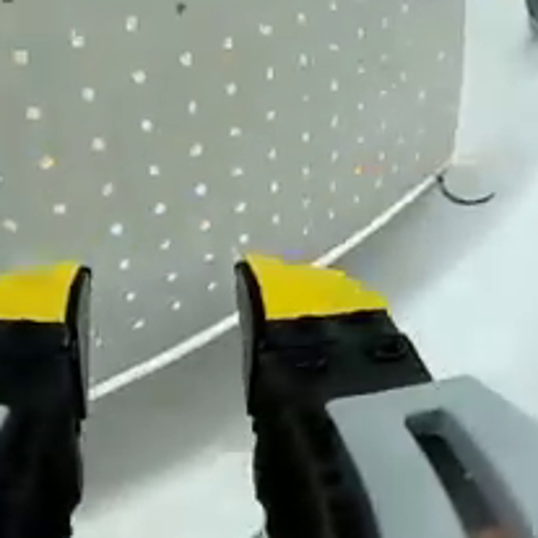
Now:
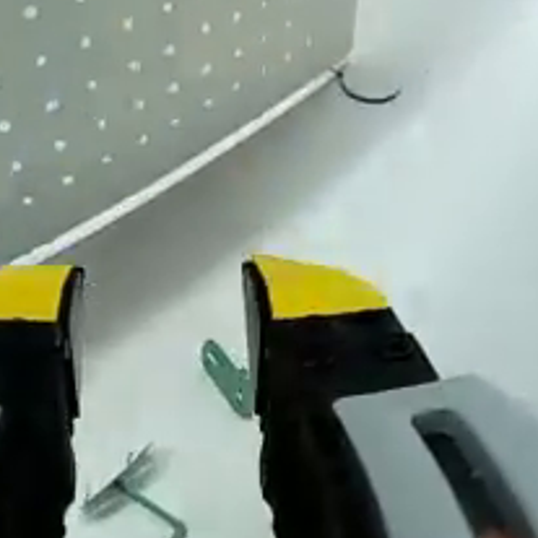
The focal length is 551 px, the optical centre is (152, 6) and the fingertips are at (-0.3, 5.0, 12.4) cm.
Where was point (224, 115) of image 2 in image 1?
[321, 214]
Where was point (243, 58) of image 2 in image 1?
[339, 160]
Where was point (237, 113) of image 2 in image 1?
[333, 211]
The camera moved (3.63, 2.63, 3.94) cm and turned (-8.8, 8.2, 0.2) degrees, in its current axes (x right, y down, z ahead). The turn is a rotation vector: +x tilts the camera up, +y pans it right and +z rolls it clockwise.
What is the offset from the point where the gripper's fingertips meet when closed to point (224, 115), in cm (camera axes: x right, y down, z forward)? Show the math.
Match in image 1: (321, 214)
Lens distortion: too large to triangulate
Depth ≈ 35.7 cm
Right of the camera ≈ 4.8 cm
Down from the camera ≈ 7.2 cm
From the fingertips = (right, down, depth) − fingertips = (4.8, 7.2, 35.7) − (-0.3, 5.0, 12.4) = (5.1, 2.2, 23.3) cm
Would closing now pinch that exact spot? no
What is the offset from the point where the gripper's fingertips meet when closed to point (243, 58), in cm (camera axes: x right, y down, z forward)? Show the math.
Match in image 1: (339, 160)
Lens distortion: too large to triangulate
Depth ≈ 35.1 cm
Right of the camera = (x − centre x) × depth / focal length = (243 − 152) × 35.1 / 551 = 5.8 cm
Down from the camera = (y − centre y) × depth / focal length = (58 − 6) × 35.1 / 551 = 3.3 cm
From the fingertips = (right, down, depth) − fingertips = (5.8, 3.3, 35.1) − (-0.3, 5.0, 12.4) = (6.1, -1.7, 22.7) cm
Would closing now pinch that exact spot? no
